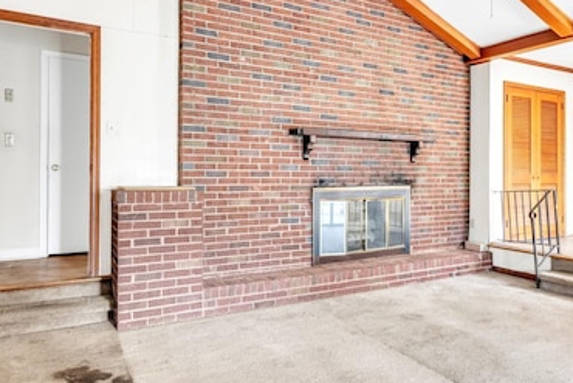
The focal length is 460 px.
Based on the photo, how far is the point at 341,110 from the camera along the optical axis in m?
4.92

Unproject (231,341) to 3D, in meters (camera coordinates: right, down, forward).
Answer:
(-0.37, 1.08, 3.47)

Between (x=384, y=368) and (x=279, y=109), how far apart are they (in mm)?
2663

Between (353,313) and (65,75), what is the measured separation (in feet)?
12.7

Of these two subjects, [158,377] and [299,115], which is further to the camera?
[299,115]

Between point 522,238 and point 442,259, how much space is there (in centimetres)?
143

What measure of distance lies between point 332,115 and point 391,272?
178cm

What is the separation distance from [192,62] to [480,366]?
3324 millimetres

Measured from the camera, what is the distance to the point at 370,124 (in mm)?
5087

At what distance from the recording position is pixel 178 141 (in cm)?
424

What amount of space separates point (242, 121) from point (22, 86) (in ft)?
7.73

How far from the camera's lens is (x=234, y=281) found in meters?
4.31

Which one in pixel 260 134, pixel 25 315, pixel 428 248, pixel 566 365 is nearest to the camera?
pixel 566 365

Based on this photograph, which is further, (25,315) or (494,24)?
(494,24)

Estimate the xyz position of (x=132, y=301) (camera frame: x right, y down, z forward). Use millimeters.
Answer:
(-1156, 844, 3843)

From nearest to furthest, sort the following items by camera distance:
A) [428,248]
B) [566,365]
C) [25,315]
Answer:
[566,365] < [25,315] < [428,248]

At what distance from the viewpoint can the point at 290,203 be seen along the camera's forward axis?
185 inches

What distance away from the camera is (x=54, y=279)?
415 cm

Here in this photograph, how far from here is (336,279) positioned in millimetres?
4592

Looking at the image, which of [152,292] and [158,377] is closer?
[158,377]

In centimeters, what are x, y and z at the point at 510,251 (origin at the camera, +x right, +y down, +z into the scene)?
(270, 73, 525)

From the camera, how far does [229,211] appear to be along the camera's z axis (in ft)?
14.5

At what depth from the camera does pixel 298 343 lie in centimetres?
338
